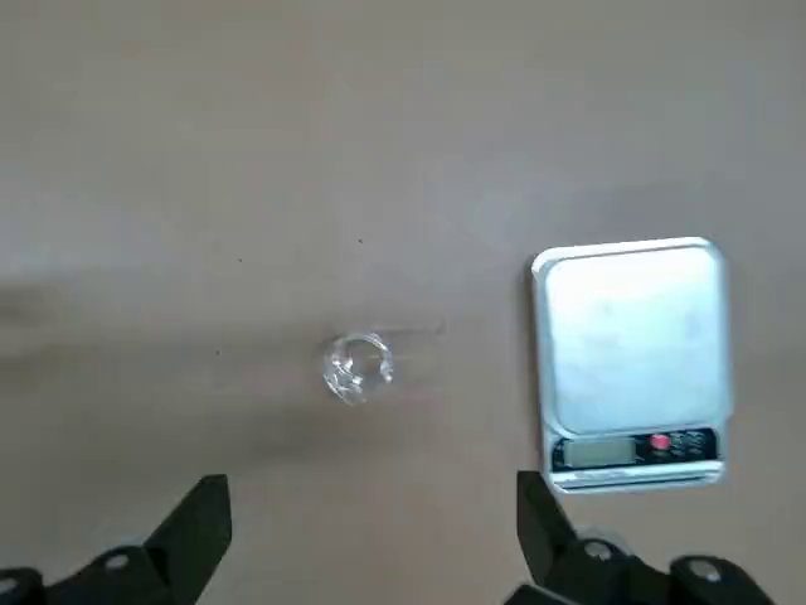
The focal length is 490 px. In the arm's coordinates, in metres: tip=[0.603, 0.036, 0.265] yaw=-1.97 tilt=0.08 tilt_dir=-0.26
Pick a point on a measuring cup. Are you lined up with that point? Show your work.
Measuring cup: pixel (359, 368)
Spot straight below the gripper: (399, 358)
Gap right in the image ≈ -0.035 m
Gap up in the image ≈ -0.008 m
Image right, in the arm's axes = (cos(yaw), sin(yaw)) = (cos(-1.97), sin(-1.97)) = (-0.389, -0.921)
Image up, in the arm's axes = (-sin(yaw), cos(yaw)) = (0.921, -0.389)
Move = gap right · image right + gap up · image up = -0.035 · (-0.389, -0.921) + (-0.008) · (0.921, -0.389) = (0.006, 0.035) m
Goal = tip + move = (0.603, 0.036) + (0.006, 0.035) = (0.609, 0.071) m
Distance to move = √(0.006² + 0.035²) = 0.036 m
Lined up (within 0.02 m)? 0.036 ≥ 0.02, so no
